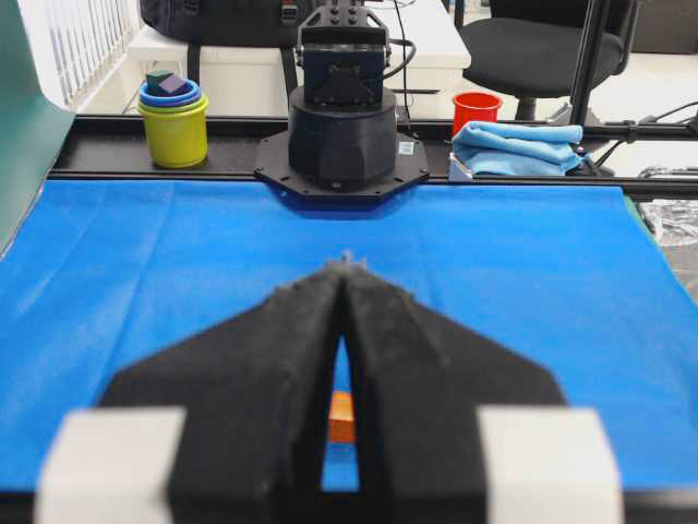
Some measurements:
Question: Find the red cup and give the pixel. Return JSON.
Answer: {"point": [476, 110]}

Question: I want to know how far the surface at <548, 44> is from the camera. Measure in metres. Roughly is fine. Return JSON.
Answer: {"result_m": 1.95}

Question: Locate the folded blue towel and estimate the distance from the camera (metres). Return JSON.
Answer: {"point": [514, 147], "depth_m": 0.84}

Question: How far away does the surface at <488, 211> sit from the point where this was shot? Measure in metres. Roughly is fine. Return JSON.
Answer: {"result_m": 0.75}

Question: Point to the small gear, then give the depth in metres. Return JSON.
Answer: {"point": null, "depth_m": null}

